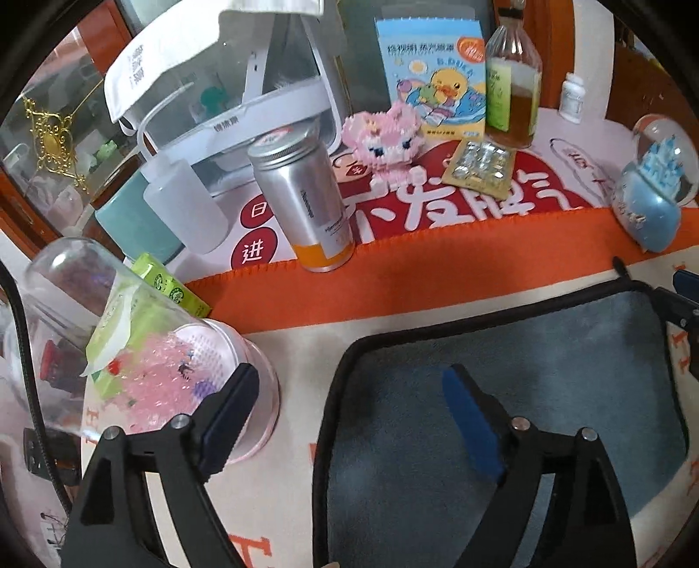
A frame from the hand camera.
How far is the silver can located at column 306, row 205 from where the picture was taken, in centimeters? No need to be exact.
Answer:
17cm.
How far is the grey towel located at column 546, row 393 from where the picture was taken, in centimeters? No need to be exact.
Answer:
13cm.
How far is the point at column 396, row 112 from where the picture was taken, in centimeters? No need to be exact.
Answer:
20cm.
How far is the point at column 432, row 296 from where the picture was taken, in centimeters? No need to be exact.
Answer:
19cm.
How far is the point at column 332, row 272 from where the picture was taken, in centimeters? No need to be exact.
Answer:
22cm.
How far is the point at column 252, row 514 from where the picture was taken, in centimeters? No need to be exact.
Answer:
14cm.
